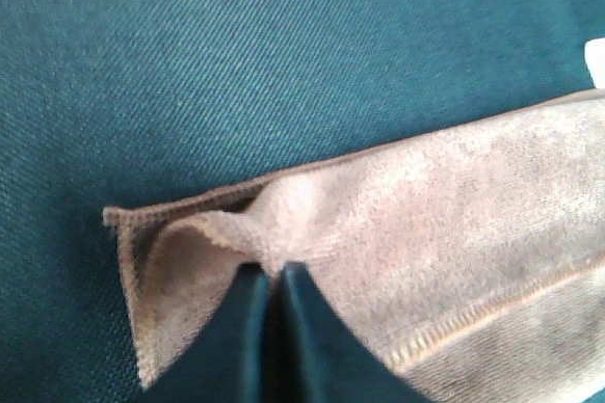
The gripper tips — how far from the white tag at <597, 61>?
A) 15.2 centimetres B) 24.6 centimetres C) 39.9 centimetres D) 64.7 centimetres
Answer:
B) 24.6 centimetres
